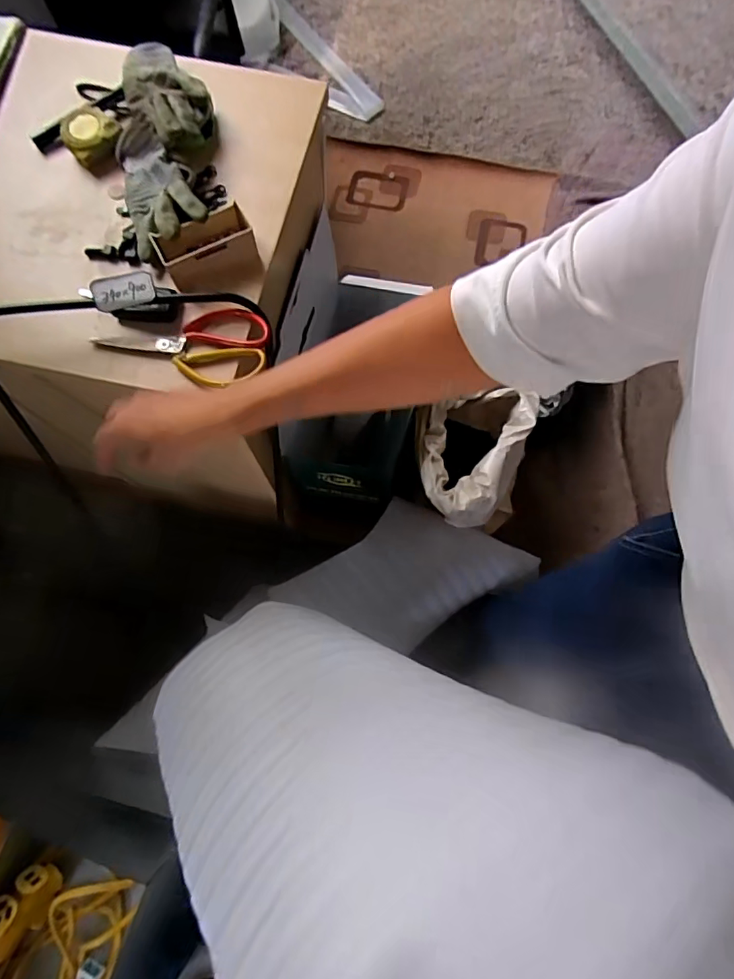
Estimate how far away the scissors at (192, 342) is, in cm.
57.4
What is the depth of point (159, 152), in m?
0.60
